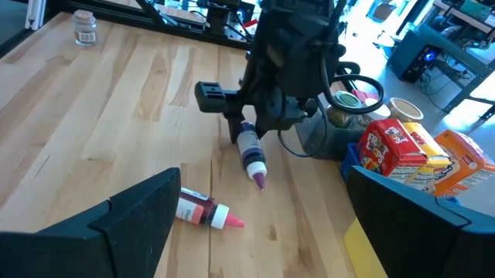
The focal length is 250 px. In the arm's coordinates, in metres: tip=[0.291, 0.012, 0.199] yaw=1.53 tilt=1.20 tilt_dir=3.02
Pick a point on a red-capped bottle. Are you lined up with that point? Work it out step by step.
Red-capped bottle: at (198, 209)
Spot straight below the gripper: below the picture
Error right in the picture ~ -0.029 m
Error up in the picture ~ 0.091 m
Picture right, in the arm's axes = (cos(yaw), sin(yaw)) = (cos(1.53), sin(1.53)) = (0.041, 0.999)
Picture up, in the arm's axes = (-sin(yaw), cos(yaw)) = (-0.999, 0.041)
Move = error right * picture right + error up * picture up = -0.029 * (0.041, 0.999) + 0.091 * (-0.999, 0.041) = (-0.092, -0.025) m
Target = tip + move = (0.291, 0.012) + (-0.092, -0.025) = (0.199, -0.013) m
Distance to move = sqrt((-0.092)**2 + (-0.025)**2) = 0.095 m
Lined up (within 0.02 m)? 0.095 >= 0.02, so no
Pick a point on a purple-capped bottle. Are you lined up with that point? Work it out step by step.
Purple-capped bottle: at (248, 141)
Spot straight below the gripper: below the picture
Error right in the picture ~ 0.027 m
Error up in the picture ~ 0.201 m
Picture right, in the arm's axes = (cos(yaw), sin(yaw)) = (cos(1.53), sin(1.53)) = (0.041, 0.999)
Picture up, in the arm's axes = (-sin(yaw), cos(yaw)) = (-0.999, 0.041)
Move = error right * picture right + error up * picture up = 0.027 * (0.041, 0.999) + 0.201 * (-0.999, 0.041) = (-0.200, 0.035) m
Target = tip + move = (0.291, 0.012) + (-0.200, 0.035) = (0.091, 0.047) m
Distance to move = sqrt((-0.200)**2 + 0.035**2) = 0.203 m
Lined up (within 0.02 m)? 0.203 >= 0.02, so no
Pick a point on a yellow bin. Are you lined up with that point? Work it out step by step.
Yellow bin: at (358, 254)
Spot straight below the gripper: below the picture
Error right in the picture ~ 0.176 m
Error up in the picture ~ 0.066 m
Picture right, in the arm's axes = (cos(yaw), sin(yaw)) = (cos(1.53), sin(1.53)) = (0.041, 0.999)
Picture up, in the arm's axes = (-sin(yaw), cos(yaw)) = (-0.999, 0.041)
Move = error right * picture right + error up * picture up = 0.176 * (0.041, 0.999) + 0.066 * (-0.999, 0.041) = (-0.059, 0.179) m
Target = tip + move = (0.291, 0.012) + (-0.059, 0.179) = (0.232, 0.191) m
Distance to move = sqrt((-0.059)**2 + 0.179**2) = 0.188 m
Lined up (within 0.02 m)? 0.188 >= 0.02, so no
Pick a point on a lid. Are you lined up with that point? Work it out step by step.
Lid: at (344, 96)
Spot straight below the gripper: below the picture
Error right in the picture ~ 0.175 m
Error up in the picture ~ 0.280 m
Picture right, in the arm's axes = (cos(yaw), sin(yaw)) = (cos(1.53), sin(1.53)) = (0.041, 0.999)
Picture up, in the arm's axes = (-sin(yaw), cos(yaw)) = (-0.999, 0.041)
Move = error right * picture right + error up * picture up = 0.175 * (0.041, 0.999) + 0.280 * (-0.999, 0.041) = (-0.273, 0.186) m
Target = tip + move = (0.291, 0.012) + (-0.273, 0.186) = (0.018, 0.198) m
Distance to move = sqrt((-0.273)**2 + 0.186**2) = 0.330 m
Lined up (within 0.02 m)? 0.330 >= 0.02, so no
